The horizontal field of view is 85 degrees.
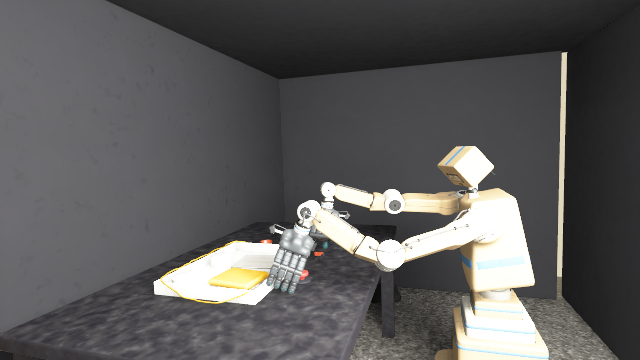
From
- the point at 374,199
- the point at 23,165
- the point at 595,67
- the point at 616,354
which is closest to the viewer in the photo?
the point at 23,165

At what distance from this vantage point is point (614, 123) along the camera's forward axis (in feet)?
6.669

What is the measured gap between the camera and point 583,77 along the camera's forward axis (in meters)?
2.430

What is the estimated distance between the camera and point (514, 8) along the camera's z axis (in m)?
1.801

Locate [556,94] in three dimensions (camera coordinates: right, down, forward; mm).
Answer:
(1809, -654, 2680)

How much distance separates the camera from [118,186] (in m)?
1.592

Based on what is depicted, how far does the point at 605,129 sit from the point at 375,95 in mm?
1627

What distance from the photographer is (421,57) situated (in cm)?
271.6

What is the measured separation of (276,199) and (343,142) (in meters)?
0.811

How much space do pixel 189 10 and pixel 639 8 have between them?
2257 millimetres

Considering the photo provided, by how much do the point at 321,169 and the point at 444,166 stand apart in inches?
73.60

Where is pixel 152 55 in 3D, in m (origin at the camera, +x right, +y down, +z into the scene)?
(-0.859, -0.638, 1.796)

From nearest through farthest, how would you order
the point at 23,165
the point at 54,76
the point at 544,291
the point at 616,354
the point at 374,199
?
the point at 23,165
the point at 54,76
the point at 374,199
the point at 616,354
the point at 544,291

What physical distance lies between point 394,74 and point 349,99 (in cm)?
44.0

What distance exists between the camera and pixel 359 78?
310.7cm

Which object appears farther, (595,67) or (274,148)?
(274,148)

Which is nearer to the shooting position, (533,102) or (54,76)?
(54,76)

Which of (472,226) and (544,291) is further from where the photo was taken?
(544,291)

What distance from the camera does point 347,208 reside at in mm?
3244

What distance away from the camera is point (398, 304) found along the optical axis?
2.827 meters

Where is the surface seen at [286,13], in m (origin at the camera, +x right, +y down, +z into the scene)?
(-0.169, -0.838, 1.764)

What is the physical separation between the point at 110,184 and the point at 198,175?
2.050 ft

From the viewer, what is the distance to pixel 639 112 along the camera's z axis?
179.2 cm
